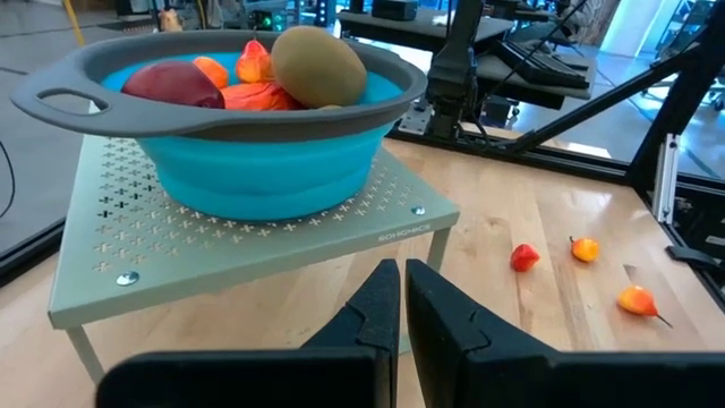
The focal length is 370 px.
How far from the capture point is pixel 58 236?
0.401 metres

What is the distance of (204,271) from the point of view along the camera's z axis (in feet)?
0.599

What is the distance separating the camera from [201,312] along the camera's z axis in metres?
0.345

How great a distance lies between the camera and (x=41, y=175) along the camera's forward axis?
6.509 ft

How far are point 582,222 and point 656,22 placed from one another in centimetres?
534.8

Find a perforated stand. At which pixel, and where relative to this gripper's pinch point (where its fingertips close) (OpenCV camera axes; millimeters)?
(227,245), offset (-85, 1, 90)

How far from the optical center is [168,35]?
26.5cm

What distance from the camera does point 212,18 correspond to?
4279 millimetres

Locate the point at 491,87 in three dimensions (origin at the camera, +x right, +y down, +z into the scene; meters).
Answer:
(0.347, -0.332, 1.008)

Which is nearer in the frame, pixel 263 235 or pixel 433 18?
pixel 263 235

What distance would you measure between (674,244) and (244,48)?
61.3cm

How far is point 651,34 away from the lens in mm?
4346

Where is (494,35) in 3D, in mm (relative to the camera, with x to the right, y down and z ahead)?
(415, -554, 1169)

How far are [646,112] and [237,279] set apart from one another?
14.885 feet

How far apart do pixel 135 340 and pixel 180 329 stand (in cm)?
3.6

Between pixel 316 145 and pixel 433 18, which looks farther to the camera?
pixel 433 18

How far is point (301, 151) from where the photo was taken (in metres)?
0.167

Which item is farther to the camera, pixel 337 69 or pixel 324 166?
pixel 337 69
